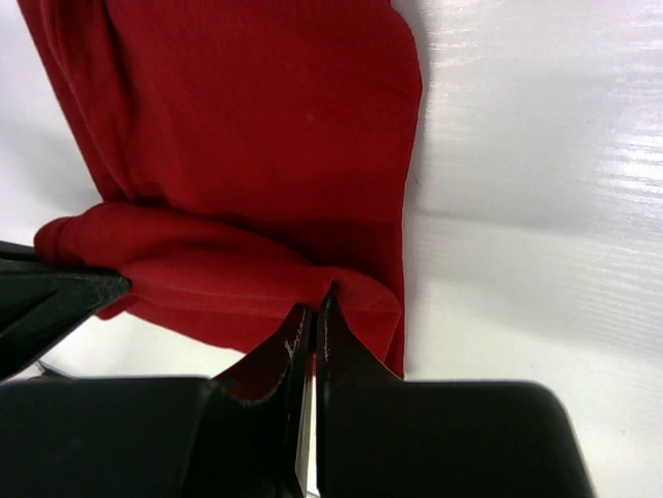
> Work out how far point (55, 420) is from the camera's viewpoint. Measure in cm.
about 3.2 centimeters
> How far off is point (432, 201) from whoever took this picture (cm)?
about 16.7 centimeters
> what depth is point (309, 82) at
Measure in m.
about 0.147 meters
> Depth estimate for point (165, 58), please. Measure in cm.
about 16.0 centimeters
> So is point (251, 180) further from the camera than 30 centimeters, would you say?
no
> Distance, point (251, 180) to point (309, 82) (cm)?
about 5.7 centimeters
